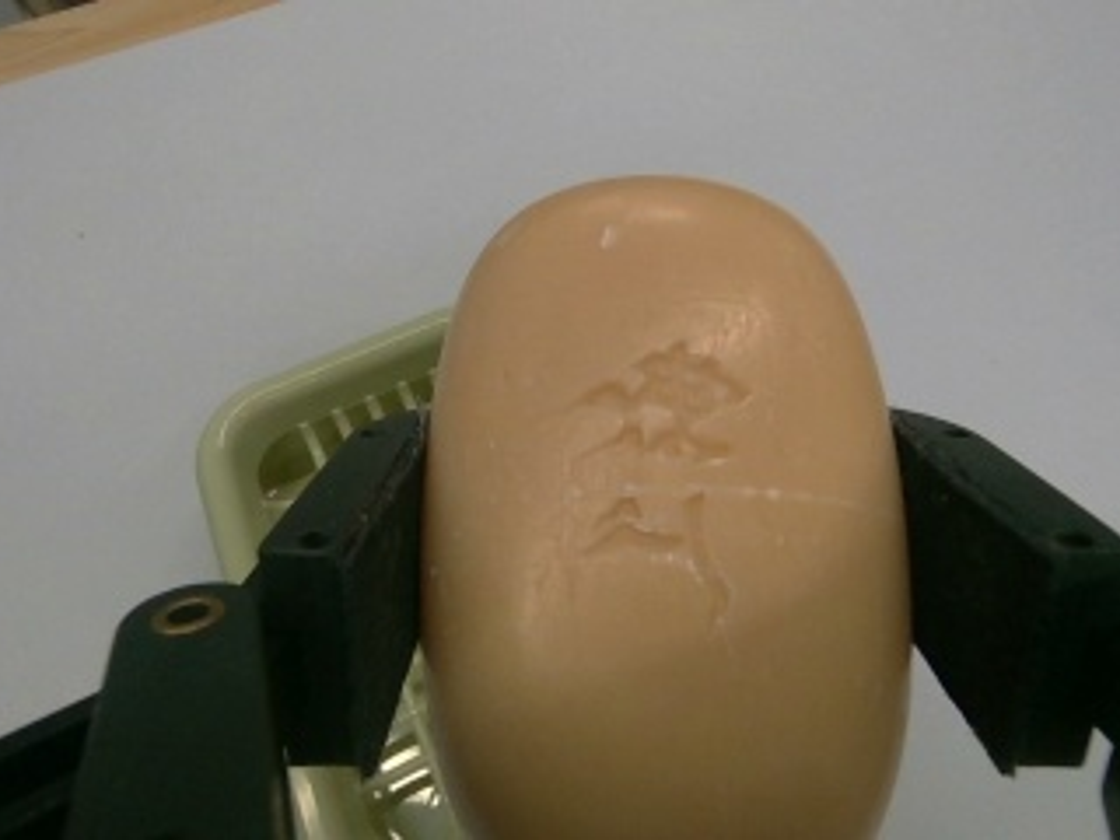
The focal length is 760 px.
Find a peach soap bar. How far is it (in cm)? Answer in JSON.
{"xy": [663, 586], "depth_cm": 7.3}
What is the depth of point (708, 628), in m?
0.072
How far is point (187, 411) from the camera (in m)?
0.218
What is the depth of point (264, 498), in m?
0.188
